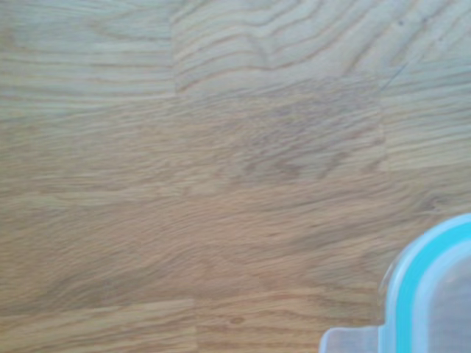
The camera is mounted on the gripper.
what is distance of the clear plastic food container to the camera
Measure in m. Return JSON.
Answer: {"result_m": 0.202}
